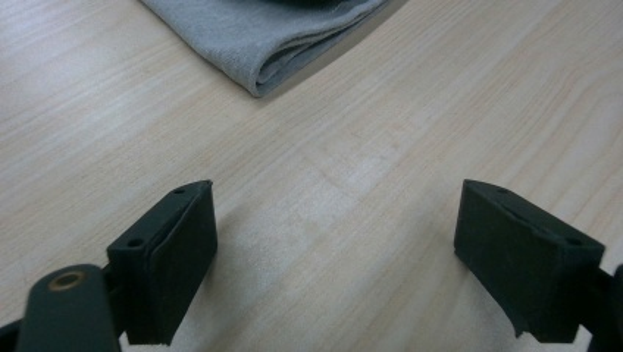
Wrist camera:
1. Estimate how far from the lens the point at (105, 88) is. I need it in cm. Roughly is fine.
It's about 14 centimetres away.
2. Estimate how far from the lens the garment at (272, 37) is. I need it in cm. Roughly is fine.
It's about 14 centimetres away.
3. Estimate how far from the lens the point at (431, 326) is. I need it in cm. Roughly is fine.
It's about 9 centimetres away.
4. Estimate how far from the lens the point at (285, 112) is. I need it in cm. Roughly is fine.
It's about 13 centimetres away.
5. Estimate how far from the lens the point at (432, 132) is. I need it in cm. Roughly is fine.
It's about 13 centimetres away.
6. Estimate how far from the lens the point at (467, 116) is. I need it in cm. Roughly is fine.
It's about 13 centimetres away.
